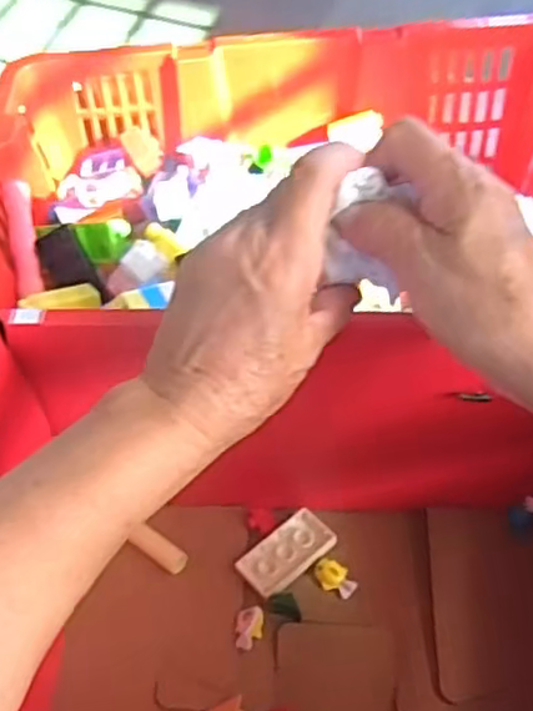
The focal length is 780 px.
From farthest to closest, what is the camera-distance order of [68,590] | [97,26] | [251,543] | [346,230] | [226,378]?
1. [97,26]
2. [251,543]
3. [346,230]
4. [226,378]
5. [68,590]

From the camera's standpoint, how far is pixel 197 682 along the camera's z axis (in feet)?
1.556

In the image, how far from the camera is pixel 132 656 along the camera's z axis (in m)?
0.480

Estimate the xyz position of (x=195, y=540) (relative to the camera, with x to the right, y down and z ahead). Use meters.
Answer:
(-0.048, 0.126, 0.520)

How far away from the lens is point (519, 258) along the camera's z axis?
29.7 cm

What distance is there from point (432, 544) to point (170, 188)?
1.032 feet

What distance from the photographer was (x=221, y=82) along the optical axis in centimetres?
68.7

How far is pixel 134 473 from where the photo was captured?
11.42 inches

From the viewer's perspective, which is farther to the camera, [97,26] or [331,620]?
[97,26]

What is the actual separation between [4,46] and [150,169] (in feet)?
6.700

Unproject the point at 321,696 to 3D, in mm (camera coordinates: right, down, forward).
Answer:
(34, 208, 460)

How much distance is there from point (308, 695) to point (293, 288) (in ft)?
0.920

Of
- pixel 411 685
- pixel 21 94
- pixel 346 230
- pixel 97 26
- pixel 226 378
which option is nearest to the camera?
pixel 226 378

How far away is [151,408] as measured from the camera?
0.306 metres

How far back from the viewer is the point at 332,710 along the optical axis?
1.491 feet

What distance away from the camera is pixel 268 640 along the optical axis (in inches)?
18.99

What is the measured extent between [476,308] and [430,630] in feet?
0.888

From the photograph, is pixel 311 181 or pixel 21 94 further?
pixel 21 94

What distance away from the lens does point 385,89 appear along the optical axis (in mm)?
702

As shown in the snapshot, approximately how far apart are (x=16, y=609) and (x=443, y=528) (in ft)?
1.107

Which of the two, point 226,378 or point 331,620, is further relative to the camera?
point 331,620

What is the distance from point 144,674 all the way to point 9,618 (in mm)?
249

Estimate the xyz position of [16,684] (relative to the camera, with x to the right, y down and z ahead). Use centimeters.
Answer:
(-8.4, 11.1, 25.2)
